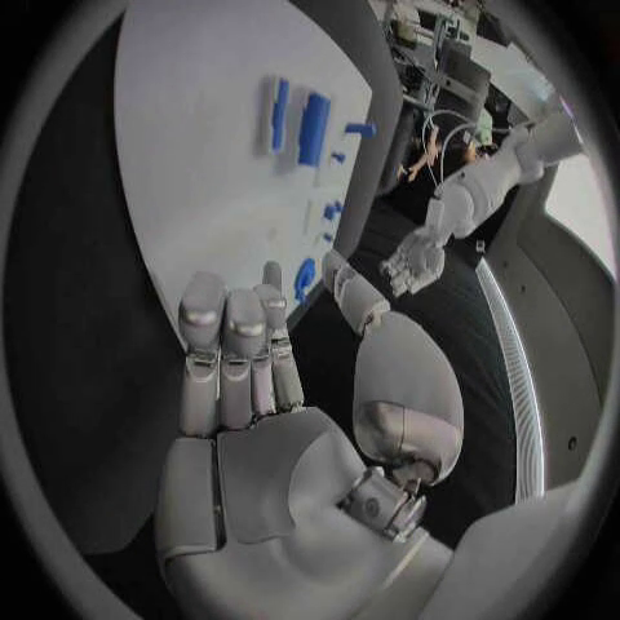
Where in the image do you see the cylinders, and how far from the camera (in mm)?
[314, 128], 131 mm

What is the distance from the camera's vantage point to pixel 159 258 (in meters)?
0.096

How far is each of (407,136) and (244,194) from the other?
1694 millimetres

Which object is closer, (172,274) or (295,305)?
(172,274)

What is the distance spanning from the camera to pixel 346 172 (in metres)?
0.302

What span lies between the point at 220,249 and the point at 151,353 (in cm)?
10.0

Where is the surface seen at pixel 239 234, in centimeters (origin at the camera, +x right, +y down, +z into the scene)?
(-6.4, -5.8, 15.6)

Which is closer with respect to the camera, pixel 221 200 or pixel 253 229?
pixel 221 200

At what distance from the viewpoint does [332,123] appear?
0.591 ft

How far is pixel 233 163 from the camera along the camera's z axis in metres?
0.113

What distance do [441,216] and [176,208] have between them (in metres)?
0.437

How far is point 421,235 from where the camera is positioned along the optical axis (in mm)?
346

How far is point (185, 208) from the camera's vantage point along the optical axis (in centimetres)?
9.8

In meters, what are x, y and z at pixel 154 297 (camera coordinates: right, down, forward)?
(-0.118, -0.007, 0.105)

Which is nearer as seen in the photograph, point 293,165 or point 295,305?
point 293,165

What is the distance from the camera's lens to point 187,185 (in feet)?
0.300

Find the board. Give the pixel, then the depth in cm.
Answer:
(181, 156), 7.8 cm

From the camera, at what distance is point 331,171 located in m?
0.246

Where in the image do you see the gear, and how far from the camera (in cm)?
(305, 275), 33.5 cm

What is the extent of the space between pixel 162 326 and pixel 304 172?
0.208 meters
